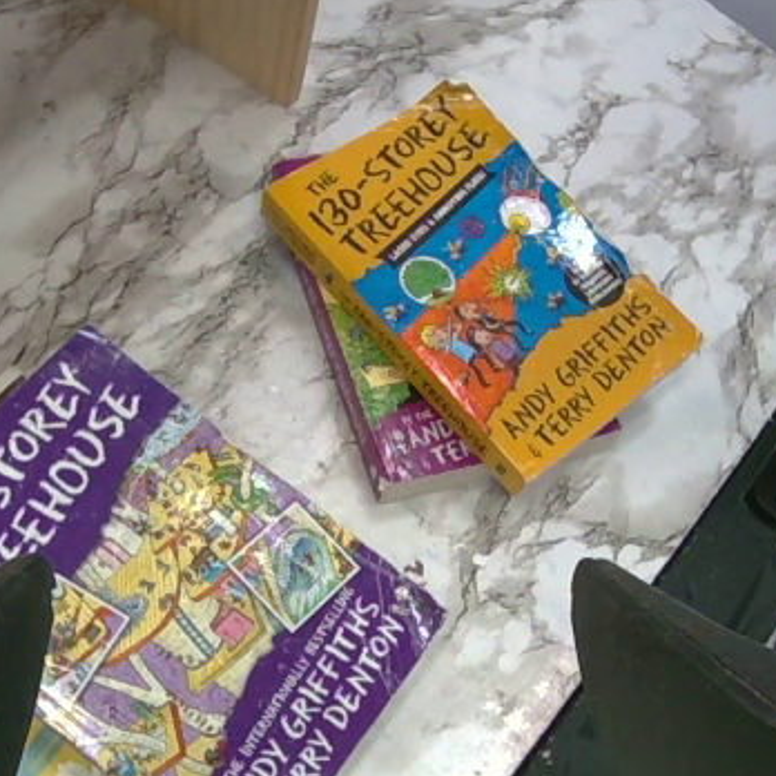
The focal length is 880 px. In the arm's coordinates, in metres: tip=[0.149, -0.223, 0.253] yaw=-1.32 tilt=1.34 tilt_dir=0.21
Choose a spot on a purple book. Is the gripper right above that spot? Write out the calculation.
Purple book: at (233, 636)
Spot straight below the gripper: (227, 754)
Offset right in the image ≈ -0.001 m
Offset up in the image ≈ 0.045 m
Image right, in the arm's axes = (cos(yaw), sin(yaw)) = (cos(-1.32), sin(-1.32)) = (0.248, -0.969)
Image up, in the arm's axes = (-sin(yaw), cos(yaw)) = (0.969, 0.248)
Move = offset right · image right + offset up · image up = -0.001 · (0.248, -0.969) + 0.045 · (0.969, 0.248) = (0.043, 0.012) m
Target = tip + move = (0.149, -0.223) + (0.043, 0.012) = (0.192, -0.211) m
Distance to move = √(0.043² + 0.012²) = 0.045 m
Lined up (within 0.02 m)? 0.045 ≥ 0.02, so no
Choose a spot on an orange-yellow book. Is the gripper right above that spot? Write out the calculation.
Orange-yellow book: at (429, 224)
Spot straight below the gripper: (227, 754)
Offset right in the image ≈ 0.085 m
Offset up in the image ≈ 0.262 m
Image right, in the arm's axes = (cos(yaw), sin(yaw)) = (cos(-1.32), sin(-1.32)) = (0.248, -0.969)
Image up, in the arm's axes = (-sin(yaw), cos(yaw)) = (0.969, 0.248)
Move = offset right · image right + offset up · image up = 0.085 · (0.248, -0.969) + 0.262 · (0.969, 0.248) = (0.275, -0.017) m
Target = tip + move = (0.149, -0.223) + (0.275, -0.017) = (0.424, -0.240) m
Distance to move = √(0.275² + (-0.017)²) = 0.276 m
Lined up (within 0.02 m)? 0.276 ≥ 0.02, so no
